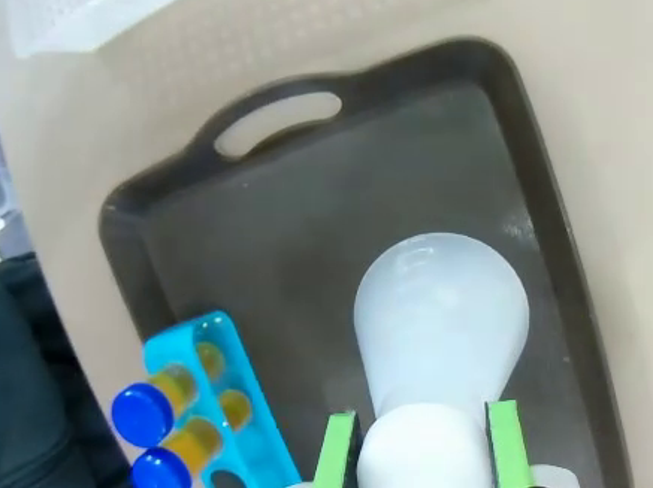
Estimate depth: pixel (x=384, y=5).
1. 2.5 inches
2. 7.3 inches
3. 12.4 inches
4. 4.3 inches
3
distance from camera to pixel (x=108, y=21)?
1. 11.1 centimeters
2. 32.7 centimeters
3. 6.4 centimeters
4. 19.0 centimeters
2
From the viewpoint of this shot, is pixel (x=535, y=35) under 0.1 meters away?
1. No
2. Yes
1
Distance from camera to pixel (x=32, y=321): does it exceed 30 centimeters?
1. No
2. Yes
2
